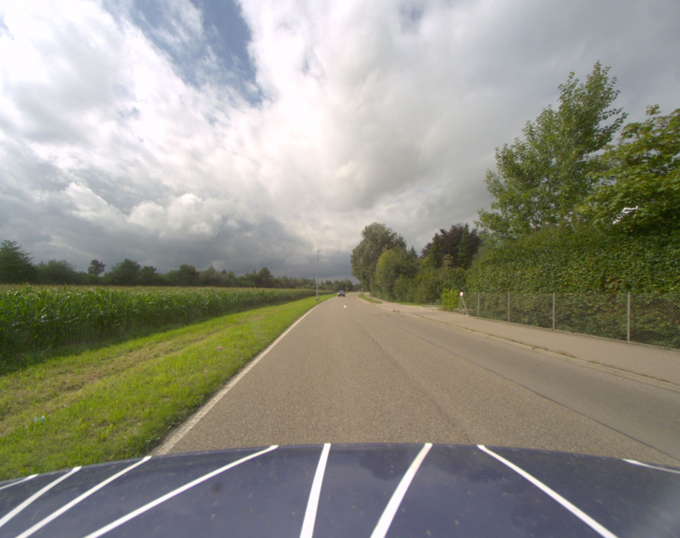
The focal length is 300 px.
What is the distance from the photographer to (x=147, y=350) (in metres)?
8.88

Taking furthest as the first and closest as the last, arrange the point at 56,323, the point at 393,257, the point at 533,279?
the point at 393,257
the point at 533,279
the point at 56,323

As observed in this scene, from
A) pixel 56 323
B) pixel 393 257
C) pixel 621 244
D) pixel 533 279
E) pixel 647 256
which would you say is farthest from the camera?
pixel 393 257

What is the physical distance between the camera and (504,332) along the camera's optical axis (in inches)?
411

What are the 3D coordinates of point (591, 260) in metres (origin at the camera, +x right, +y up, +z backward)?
(7.21, 0.20, -8.98)

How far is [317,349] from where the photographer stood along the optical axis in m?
8.38

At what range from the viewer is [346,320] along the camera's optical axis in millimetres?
16161

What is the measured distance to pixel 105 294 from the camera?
12.1m

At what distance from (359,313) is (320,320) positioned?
16.4 ft

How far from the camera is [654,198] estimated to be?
761 cm

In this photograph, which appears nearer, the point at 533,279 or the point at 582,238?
the point at 582,238

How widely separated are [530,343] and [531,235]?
304 inches

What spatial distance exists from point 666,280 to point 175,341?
1419 centimetres

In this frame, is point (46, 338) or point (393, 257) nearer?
point (46, 338)

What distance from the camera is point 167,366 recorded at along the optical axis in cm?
657

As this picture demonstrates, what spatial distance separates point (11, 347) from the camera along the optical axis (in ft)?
27.4

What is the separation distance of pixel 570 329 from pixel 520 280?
2607mm

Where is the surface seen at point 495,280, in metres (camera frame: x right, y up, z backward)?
(6.97, -0.56, -13.81)

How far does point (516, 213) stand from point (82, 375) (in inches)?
634

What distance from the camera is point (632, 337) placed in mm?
7885

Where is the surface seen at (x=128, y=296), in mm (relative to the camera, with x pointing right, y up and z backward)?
(-9228, -1220, -12523)

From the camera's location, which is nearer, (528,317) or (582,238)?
(582,238)

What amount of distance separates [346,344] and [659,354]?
718cm
